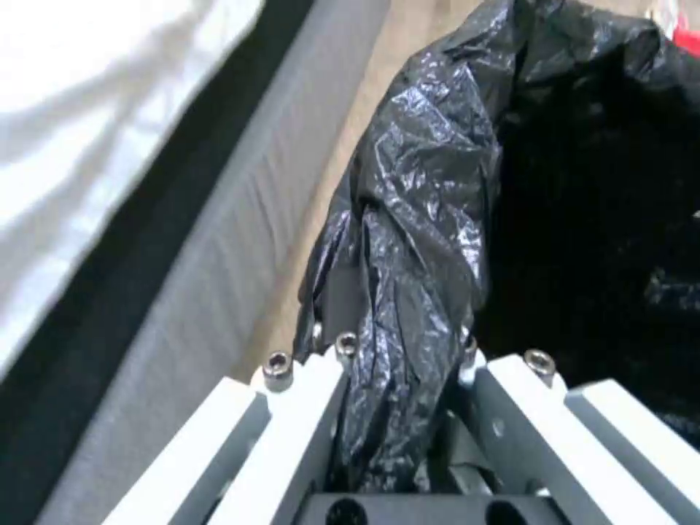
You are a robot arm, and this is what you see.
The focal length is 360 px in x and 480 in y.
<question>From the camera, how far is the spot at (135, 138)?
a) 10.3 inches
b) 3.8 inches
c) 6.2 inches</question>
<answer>a</answer>
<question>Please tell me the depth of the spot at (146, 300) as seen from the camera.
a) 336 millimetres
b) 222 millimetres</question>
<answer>a</answer>
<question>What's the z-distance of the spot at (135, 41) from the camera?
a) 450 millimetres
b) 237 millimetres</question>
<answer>b</answer>
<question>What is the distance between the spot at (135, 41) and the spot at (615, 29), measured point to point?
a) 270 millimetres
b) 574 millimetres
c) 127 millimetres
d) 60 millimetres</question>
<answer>a</answer>
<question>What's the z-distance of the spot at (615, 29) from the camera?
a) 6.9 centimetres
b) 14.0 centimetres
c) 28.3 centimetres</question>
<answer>b</answer>
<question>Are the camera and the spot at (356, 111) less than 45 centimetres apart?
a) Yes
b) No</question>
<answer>b</answer>
